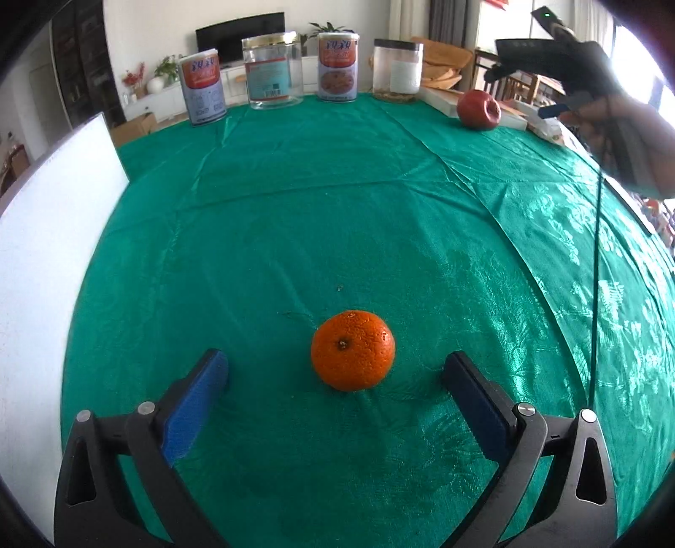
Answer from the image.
**Question:** To move the view from the orange at pixel <352, 350> over to the apple, should the camera pan right or left?
**Answer:** right

**Question:** If you counted objects on each side of the photo's vertical midline, which side's count, left or right, would leave out the apple?
**Answer:** left

**Question:** If the two were slid sideways, each keeping its distance from the camera, until they overlapped in the picture, which of the orange at pixel <352, 350> or the apple would be on top?
**Answer:** the orange

**Question:** If rows were numbered upward starting from the bottom edge, which of the apple or the orange at pixel <352, 350> would be in a higher-numbered row?
**Answer:** the apple

